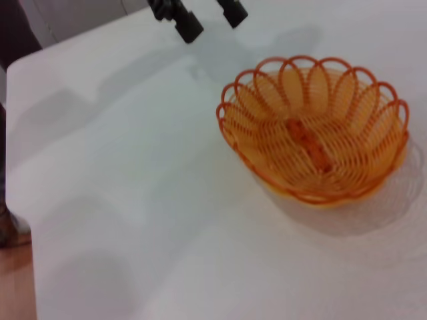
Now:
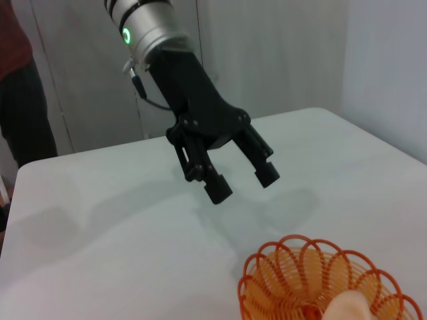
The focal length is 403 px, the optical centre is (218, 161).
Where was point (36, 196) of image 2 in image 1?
[31, 89]
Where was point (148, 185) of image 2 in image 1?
[135, 58]
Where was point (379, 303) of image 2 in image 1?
[358, 98]
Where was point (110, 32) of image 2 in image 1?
out of view
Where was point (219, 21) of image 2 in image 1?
out of view
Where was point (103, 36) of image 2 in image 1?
out of view
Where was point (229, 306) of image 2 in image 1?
[221, 142]
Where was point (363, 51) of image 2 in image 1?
out of view
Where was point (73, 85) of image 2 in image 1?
out of view
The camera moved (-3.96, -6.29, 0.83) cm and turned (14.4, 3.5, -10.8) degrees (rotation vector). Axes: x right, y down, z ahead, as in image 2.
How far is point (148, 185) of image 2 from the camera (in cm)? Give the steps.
Match in image 1: (135, 58)
Lens distortion: small
Corrected for the turn = (135, 58) rotated by (-14.4, -3.5, 10.8) degrees = (124, 145)
Parallax in y = 145 − 185 = -40 px
Pixels from centre = 145 − 161 = -16 px
Depth = (focal length × move down − pixels from centre × move ahead) ÷ parallax = (403 × (-6.29) − (-16) × 0.83) ÷ (-40) = (-2534.87 − (-13.28)) ÷ (-40) = -2521.59 ÷ (-40) = 63.0 cm
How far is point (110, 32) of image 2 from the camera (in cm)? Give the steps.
Match in image 1: out of view, so can't triangulate
Depth ≈ 196.3 cm
